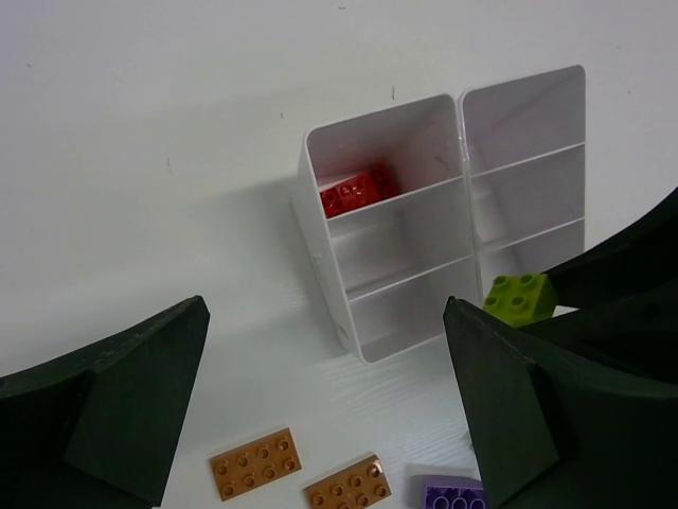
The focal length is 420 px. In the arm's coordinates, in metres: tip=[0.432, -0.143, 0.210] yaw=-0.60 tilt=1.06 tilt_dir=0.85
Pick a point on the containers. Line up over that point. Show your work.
Containers: at (423, 233)
Where the gripper would land: (286, 319)
Gap right in the image ≈ 0.108 m
Gap up in the image ≈ 0.068 m
Image right, in the arm's axes = (cos(yaw), sin(yaw)) = (cos(-0.60), sin(-0.60)) = (0.825, -0.565)
Image up, in the arm's axes = (-sin(yaw), cos(yaw)) = (0.565, 0.825)
Move = gap right × image right + gap up × image up = 0.108 × (0.825, -0.565) + 0.068 × (0.565, 0.825) = (0.128, -0.005) m
Goal = tip + move = (0.432, -0.143) + (0.128, -0.005) = (0.560, -0.148) m
Distance to move = √(0.128² + (-0.005)²) = 0.128 m
Lined up before moving (within 0.02 m)? 0.128 ≥ 0.02, so no
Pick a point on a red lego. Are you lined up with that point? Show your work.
Red lego: at (356, 193)
Where the gripper would land: (286, 319)
Gap right in the image ≈ 0.054 m
Gap up in the image ≈ 0.101 m
Image right, in the arm's axes = (cos(yaw), sin(yaw)) = (cos(-0.60), sin(-0.60)) = (0.825, -0.565)
Image up, in the arm's axes = (-sin(yaw), cos(yaw)) = (0.565, 0.825)
Move = gap right × image right + gap up × image up = 0.054 × (0.825, -0.565) + 0.101 × (0.565, 0.825) = (0.102, 0.053) m
Goal = tip + move = (0.432, -0.143) + (0.102, 0.053) = (0.534, -0.090) m
Distance to move = √(0.102² + 0.053²) = 0.115 m
Lined up (within 0.02 m)? 0.115 ≥ 0.02, so no
